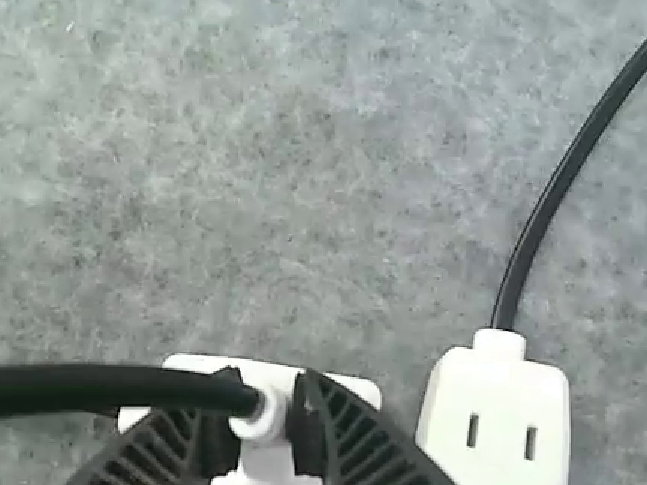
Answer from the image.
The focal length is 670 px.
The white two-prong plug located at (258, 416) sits 0.117 m from the camera.
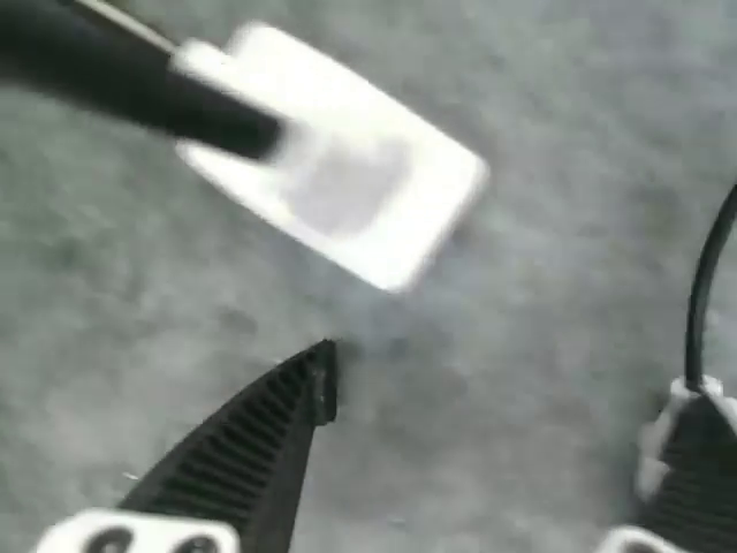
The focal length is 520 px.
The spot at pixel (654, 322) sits 0.130 m from the camera.
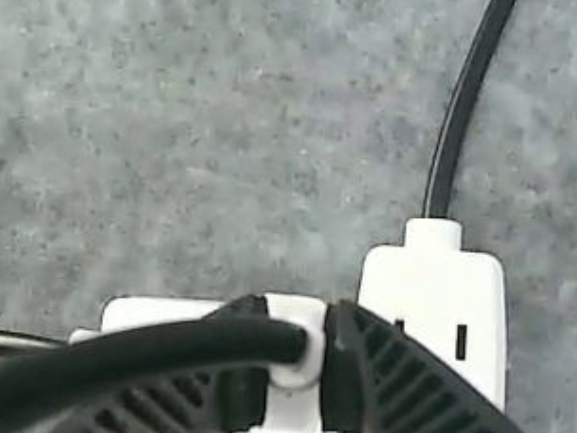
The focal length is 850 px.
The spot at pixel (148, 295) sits 0.192 m from the camera.
